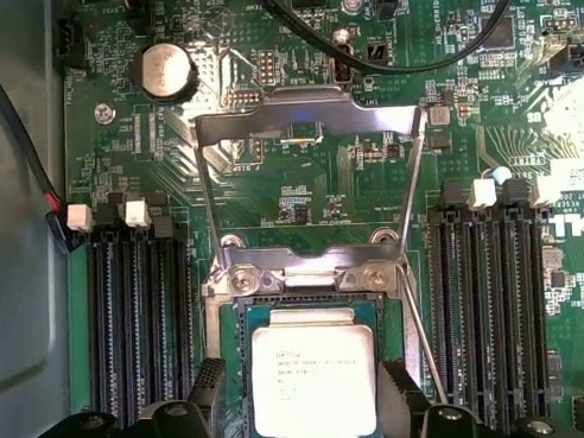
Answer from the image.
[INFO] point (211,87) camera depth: 17.6 centimetres.
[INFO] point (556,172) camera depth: 17.2 centimetres.
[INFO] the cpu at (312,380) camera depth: 16.0 centimetres.
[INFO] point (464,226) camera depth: 16.7 centimetres.
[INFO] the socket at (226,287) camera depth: 16.8 centimetres.
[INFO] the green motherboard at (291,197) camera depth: 17.3 centimetres.
